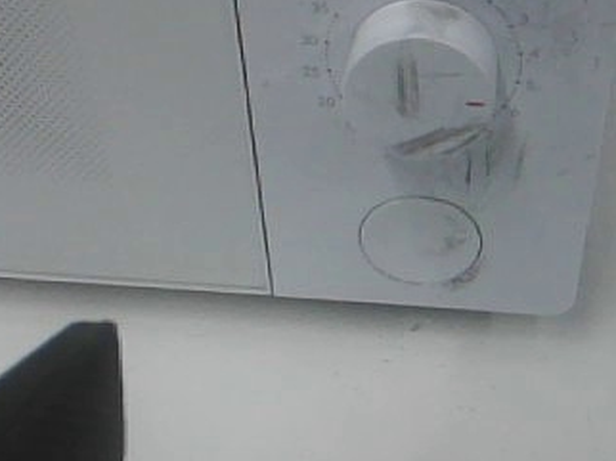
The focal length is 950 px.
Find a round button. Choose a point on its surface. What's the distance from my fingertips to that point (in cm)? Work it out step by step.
Where the fingertips would meet: at (405, 386), depth ≈ 12.0 cm
Round button: at (421, 240), depth ≈ 27.6 cm
Forward = object depth - fingertip depth = 27.6 - 12.0 = 15.6 cm
Right of the fingertips ≈ 0.5 cm
Down from the fingertips ≈ -0.2 cm
Total distance = √(forward² + right² + down²) = √(15.6² + 0.5² + (-0.2)²) = 15.6 cm
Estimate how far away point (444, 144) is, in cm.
23.1
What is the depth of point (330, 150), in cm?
25.8
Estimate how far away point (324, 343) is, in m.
0.306
